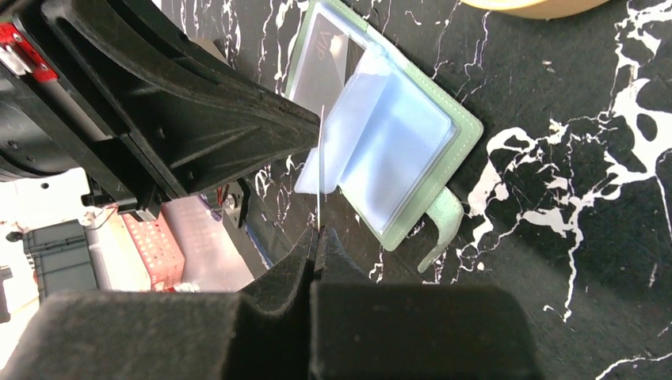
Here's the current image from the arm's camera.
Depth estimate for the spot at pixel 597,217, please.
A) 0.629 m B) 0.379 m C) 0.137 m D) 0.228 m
C)
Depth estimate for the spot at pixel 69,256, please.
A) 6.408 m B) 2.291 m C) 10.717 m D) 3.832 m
B)
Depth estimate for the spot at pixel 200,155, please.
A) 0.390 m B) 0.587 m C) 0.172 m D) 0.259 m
C)
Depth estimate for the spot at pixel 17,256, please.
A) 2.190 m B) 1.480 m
A)
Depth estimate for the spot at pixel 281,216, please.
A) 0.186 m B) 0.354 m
B)
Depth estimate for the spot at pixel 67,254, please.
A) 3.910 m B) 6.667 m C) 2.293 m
C)
